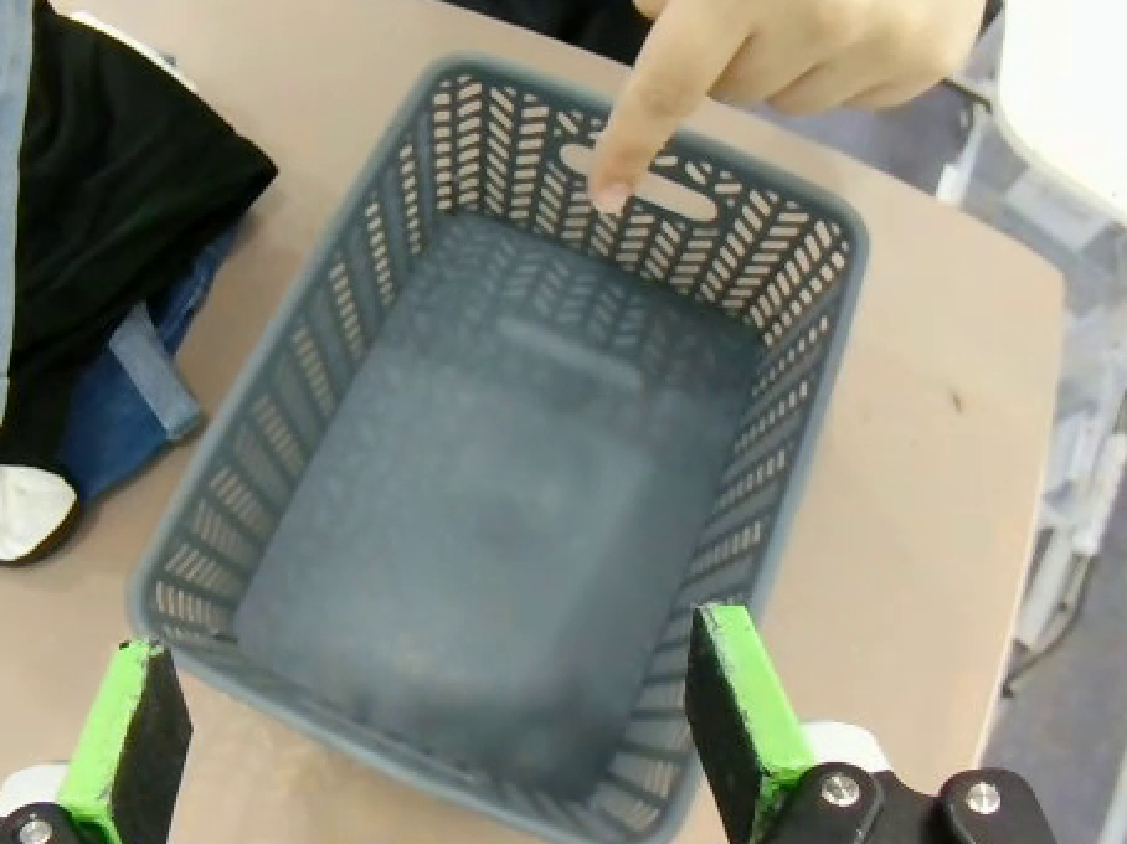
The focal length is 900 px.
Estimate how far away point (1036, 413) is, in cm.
49.3
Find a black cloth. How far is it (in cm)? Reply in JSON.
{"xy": [137, 172], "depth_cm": 42.0}
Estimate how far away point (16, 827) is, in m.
0.09
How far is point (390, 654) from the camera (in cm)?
43.0
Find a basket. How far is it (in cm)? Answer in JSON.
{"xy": [512, 433], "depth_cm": 47.1}
